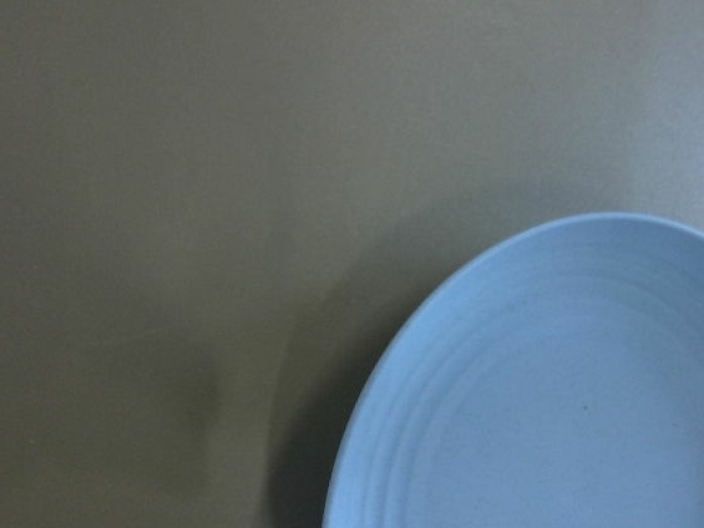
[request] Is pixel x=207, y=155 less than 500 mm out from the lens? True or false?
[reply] true
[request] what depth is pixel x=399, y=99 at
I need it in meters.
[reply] Somewhere near 0.216 m.
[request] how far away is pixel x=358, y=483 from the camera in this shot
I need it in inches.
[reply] Approximately 7.6 in.
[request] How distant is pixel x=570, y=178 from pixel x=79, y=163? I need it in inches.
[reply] 7.2 in
